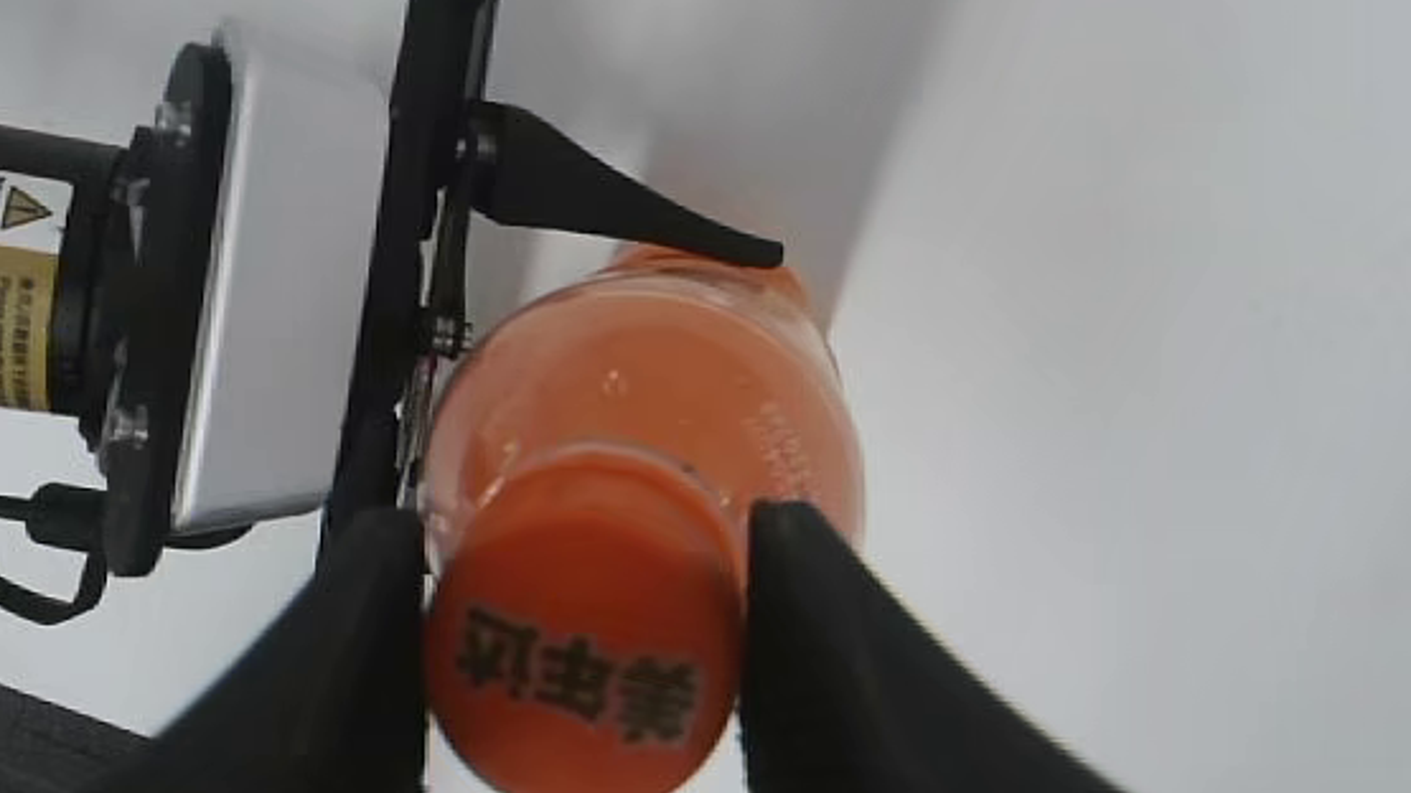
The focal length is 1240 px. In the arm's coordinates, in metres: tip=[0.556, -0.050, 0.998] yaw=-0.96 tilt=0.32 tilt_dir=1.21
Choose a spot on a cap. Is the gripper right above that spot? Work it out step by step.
Cap: pixel (583, 659)
Spot straight below the gripper: (591, 603)
Error right in the image: about 0.001 m
Error up in the image: about -0.001 m
Image right, in the arm's axes = (cos(yaw), sin(yaw)) = (cos(-0.96), sin(-0.96)) = (0.574, -0.819)
Image up, in the arm's axes = (-sin(yaw), cos(yaw)) = (0.819, 0.574)
Move = error right * image right + error up * image up = 0.001 * (0.574, -0.819) + (-0.001) * (0.819, 0.574) = (0.000, -0.001) m
Target = tip + move = (0.556, -0.050) + (0.000, -0.001) = (0.556, -0.051) m
Length of the move = sqrt(0.000^2 + (-0.001)^2) = 0.001 m
Lined up (within 0.02 m)? 0.001 < 0.02, so yes
